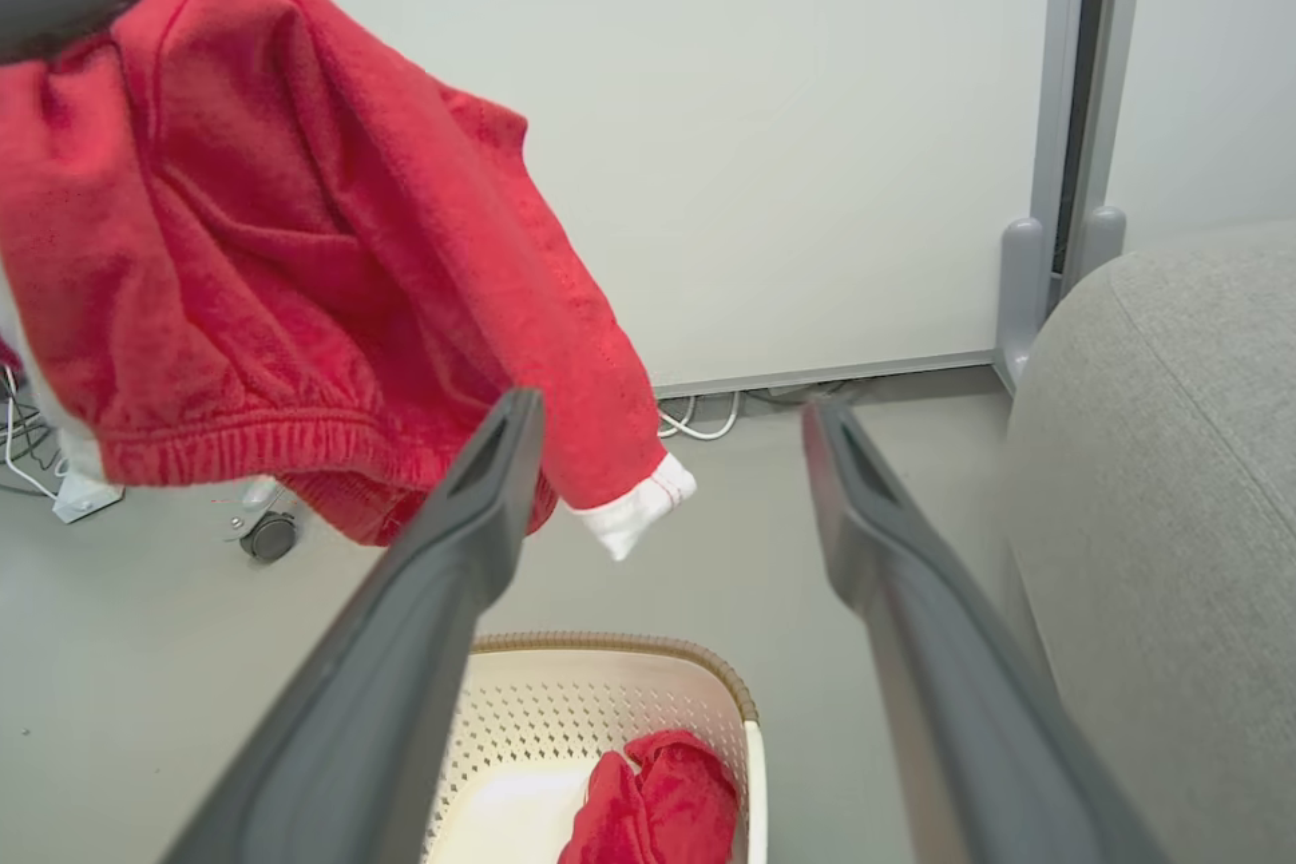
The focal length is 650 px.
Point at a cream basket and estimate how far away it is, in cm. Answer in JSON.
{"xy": [629, 646], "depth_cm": 44.9}
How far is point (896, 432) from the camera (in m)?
0.807
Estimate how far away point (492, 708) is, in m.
0.506
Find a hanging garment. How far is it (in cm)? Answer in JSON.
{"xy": [269, 237], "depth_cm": 14.0}
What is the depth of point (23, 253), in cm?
10.5
